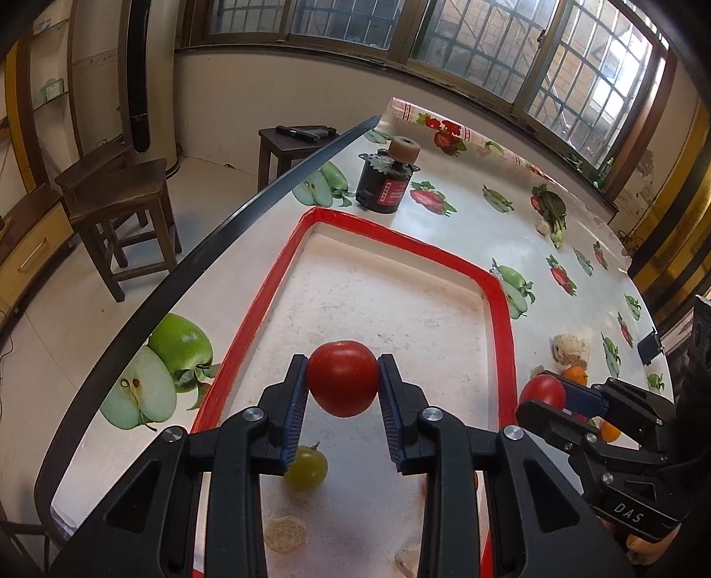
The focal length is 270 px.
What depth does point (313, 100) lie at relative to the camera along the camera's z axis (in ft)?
3.799

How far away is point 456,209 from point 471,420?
1.003 feet

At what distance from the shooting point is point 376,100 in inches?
42.19

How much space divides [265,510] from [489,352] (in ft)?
0.728

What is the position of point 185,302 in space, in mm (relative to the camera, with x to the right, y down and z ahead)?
(-107, 7, 166)

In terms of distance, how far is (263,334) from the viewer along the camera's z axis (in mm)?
188

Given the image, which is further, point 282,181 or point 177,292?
point 282,181

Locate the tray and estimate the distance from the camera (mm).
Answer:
(501, 311), 232 mm

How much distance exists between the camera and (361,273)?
244mm

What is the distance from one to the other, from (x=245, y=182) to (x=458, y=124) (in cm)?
146.2

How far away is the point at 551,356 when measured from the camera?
9.59 inches

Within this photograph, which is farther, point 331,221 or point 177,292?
point 331,221

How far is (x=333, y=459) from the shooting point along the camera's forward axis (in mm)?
148

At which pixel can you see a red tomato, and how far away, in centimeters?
(343,378), 10.2 centimeters

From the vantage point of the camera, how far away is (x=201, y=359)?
6.37 inches

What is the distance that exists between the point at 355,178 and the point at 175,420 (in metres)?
0.331

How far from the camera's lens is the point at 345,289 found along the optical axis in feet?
0.752

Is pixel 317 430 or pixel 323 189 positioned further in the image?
pixel 323 189

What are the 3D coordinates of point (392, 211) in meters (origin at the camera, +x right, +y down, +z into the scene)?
(0.062, -0.099, 0.323)
